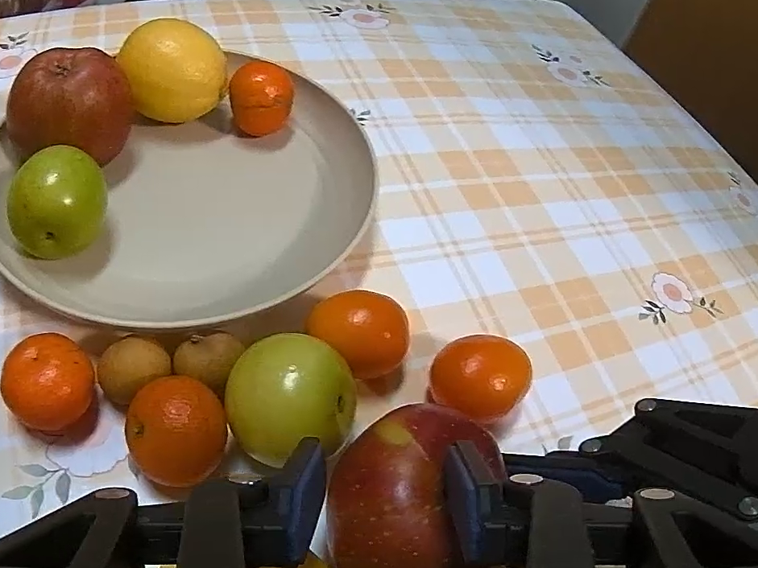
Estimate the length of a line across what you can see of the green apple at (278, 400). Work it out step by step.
Actual size ~ 4.5 cm
Edge pixels: (226, 412), (354, 383)
Size in the image = sqrt((354 - 226)**2 + (412 - 383)**2) = 131 px
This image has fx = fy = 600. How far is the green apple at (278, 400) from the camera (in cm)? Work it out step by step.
Depth = focal length * actual size / size in the image = 600 * 4.5 / 131 = 20.6 cm
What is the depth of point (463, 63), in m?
0.425
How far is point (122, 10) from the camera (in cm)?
38.0
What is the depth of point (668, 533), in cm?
8.0
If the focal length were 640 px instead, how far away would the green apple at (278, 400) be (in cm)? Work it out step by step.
Depth = focal length * actual size / size in the image = 640 * 4.5 / 131 = 22.0 cm
